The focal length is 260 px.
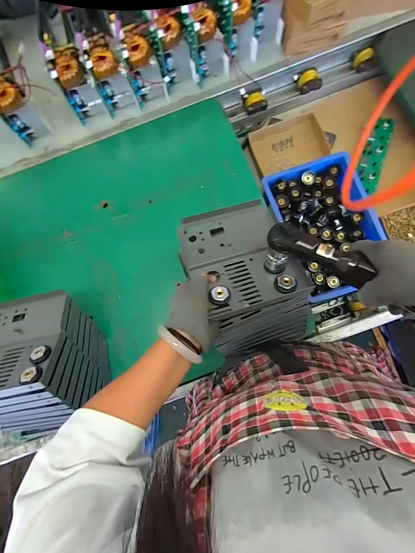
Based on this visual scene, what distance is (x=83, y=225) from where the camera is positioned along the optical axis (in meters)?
0.615

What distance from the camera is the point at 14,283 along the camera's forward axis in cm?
57.9

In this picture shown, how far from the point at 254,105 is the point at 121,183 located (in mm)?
381

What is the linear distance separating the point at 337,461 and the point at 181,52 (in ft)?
2.589

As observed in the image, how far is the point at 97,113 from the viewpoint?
2.128 feet

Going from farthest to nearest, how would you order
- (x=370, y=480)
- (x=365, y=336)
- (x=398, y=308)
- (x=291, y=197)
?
(x=365, y=336) → (x=291, y=197) → (x=398, y=308) → (x=370, y=480)

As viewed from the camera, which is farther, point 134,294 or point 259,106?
point 259,106

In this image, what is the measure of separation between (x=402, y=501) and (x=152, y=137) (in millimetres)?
750

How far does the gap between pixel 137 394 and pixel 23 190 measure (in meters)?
0.600

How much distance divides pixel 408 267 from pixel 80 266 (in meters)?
0.587

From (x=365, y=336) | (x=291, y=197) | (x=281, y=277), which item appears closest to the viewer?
(x=281, y=277)

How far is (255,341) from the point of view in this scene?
17.86 inches

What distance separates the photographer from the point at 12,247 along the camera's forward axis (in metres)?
0.608

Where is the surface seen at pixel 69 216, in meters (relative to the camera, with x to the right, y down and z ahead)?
(-0.327, -0.142, 0.623)

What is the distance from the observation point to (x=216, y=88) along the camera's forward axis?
65.4cm

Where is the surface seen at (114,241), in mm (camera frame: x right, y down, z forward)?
(-212, -80, 595)

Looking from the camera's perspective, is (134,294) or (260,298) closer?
(260,298)

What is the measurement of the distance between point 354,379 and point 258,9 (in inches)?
28.74

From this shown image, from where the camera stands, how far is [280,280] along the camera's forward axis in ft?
1.209

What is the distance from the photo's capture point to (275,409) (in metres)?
0.211

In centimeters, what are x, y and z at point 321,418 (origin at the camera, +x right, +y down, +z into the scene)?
(8.5, 10.5, 19.4)

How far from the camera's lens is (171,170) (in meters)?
0.627

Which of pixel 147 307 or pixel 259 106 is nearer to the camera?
pixel 147 307
